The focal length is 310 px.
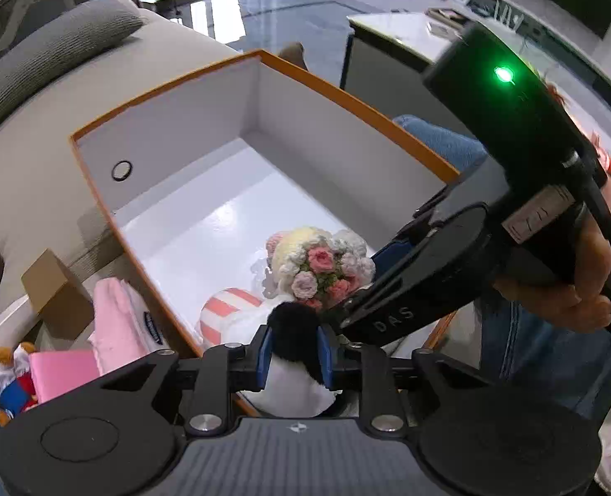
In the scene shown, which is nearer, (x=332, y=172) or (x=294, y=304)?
(x=294, y=304)

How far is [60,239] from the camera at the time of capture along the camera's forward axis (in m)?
0.262

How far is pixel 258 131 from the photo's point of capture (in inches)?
13.98

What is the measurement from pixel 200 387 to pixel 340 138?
0.853 ft

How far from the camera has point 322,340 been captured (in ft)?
0.386

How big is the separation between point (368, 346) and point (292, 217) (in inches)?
8.40

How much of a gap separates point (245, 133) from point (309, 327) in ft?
0.922

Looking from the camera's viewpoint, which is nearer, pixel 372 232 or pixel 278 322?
pixel 278 322

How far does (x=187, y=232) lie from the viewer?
0.282 m

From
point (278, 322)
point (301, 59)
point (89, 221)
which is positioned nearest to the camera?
point (278, 322)

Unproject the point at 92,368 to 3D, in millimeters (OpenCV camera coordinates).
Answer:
(-168, 95, 187)

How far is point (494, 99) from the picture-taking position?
0.229ft

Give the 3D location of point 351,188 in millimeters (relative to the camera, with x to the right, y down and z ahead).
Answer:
(48, -61, 314)

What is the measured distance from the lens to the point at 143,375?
77mm

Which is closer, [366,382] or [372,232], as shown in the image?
[366,382]

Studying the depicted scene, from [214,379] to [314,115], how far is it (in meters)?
0.270

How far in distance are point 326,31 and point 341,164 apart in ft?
5.307

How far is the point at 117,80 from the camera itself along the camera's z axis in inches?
16.27

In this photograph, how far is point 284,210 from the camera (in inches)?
11.96

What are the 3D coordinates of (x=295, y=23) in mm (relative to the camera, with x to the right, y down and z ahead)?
(-53, -1345, 1491)

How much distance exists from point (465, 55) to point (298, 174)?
0.267m

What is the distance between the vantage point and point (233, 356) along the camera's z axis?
0.095 metres

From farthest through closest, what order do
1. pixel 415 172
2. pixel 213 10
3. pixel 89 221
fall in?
pixel 213 10 → pixel 89 221 → pixel 415 172
